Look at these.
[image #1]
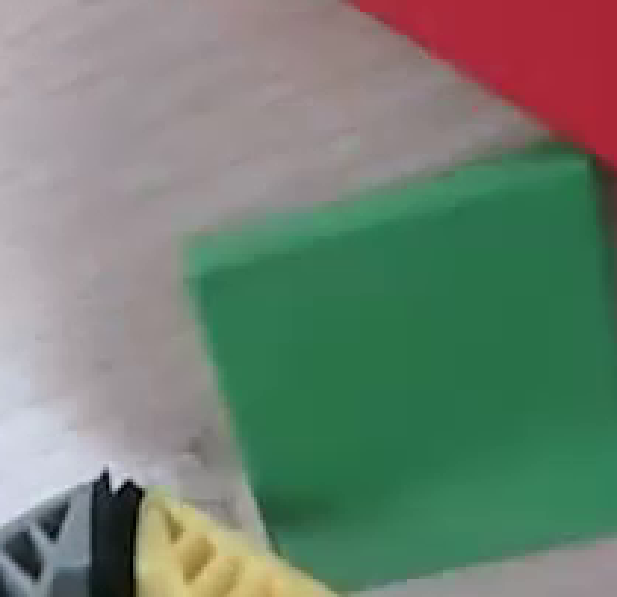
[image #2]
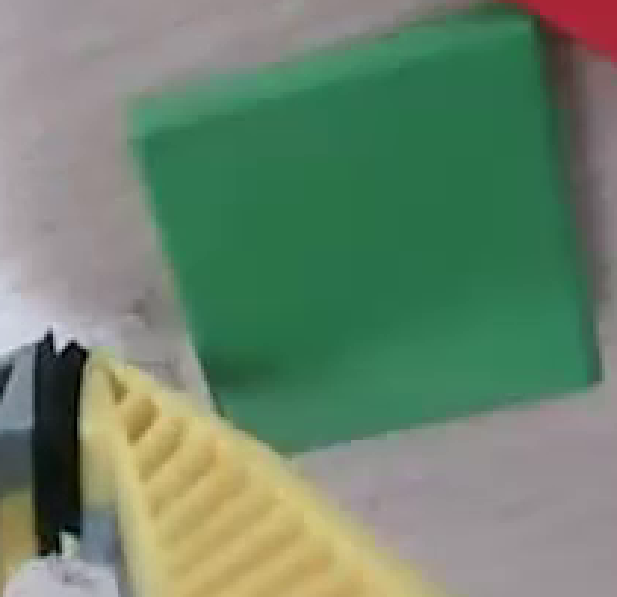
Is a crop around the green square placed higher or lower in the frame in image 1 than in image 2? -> Lower.
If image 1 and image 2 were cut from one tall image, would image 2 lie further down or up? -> Down.
